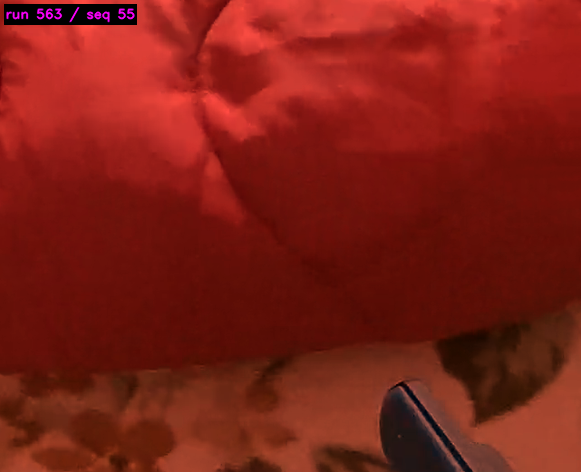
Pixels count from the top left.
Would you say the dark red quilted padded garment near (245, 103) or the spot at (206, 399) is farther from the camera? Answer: spot at (206, 399)
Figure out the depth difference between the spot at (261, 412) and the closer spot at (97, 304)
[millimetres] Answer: 54
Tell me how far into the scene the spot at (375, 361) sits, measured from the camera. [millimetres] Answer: 222
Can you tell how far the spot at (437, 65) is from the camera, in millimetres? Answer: 176
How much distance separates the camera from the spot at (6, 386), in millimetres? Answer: 187
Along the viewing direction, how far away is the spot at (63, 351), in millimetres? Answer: 155
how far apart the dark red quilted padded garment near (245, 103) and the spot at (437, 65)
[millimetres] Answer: 67
